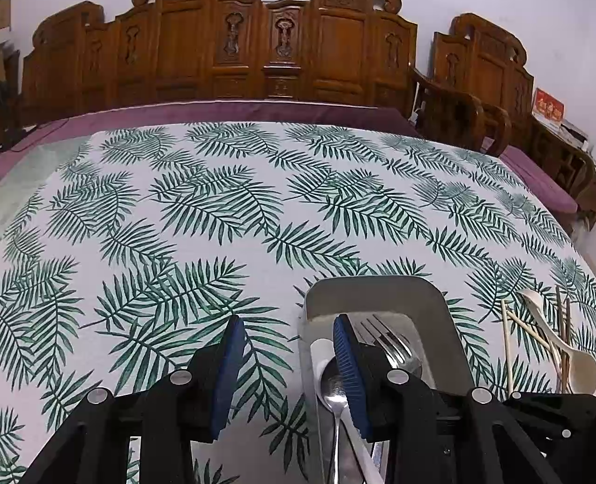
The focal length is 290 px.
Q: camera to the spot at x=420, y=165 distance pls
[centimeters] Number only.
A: 52.9
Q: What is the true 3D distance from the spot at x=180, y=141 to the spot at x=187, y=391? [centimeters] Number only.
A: 54.7
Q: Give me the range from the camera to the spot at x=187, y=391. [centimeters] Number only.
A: 7.2
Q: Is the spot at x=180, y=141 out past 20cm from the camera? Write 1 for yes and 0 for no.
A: 1
